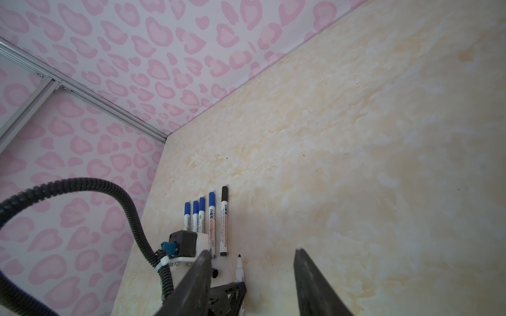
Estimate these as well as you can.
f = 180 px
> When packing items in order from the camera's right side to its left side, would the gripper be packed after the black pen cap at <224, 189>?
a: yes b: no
b
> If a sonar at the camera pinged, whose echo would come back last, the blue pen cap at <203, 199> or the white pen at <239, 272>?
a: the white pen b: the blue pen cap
b
